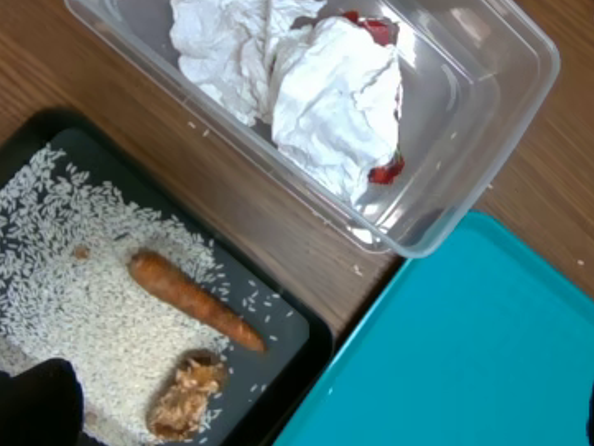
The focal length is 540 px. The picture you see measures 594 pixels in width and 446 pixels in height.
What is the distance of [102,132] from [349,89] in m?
0.186

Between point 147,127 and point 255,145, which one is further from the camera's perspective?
point 147,127

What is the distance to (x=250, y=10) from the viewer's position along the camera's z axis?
398 mm

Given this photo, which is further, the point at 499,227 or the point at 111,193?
the point at 499,227

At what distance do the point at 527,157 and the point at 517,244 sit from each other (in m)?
0.081

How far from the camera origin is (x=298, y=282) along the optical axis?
0.439 metres

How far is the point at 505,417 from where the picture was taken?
1.568ft

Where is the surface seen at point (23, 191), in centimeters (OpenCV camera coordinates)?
(-19.5, -2.3, 39.8)

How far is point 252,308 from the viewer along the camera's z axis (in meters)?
0.431

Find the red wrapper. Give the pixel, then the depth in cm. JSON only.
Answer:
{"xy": [372, 32], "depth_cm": 39.1}

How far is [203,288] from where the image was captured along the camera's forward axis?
0.423 m

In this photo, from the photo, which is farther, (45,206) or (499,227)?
(499,227)

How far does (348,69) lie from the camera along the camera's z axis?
1.247ft

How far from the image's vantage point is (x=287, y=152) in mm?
397

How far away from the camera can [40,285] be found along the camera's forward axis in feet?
1.324

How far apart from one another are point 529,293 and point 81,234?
14.94 inches

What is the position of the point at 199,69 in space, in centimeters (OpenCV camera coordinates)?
(-7.2, -11.4, 40.0)

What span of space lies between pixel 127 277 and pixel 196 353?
7.8 cm
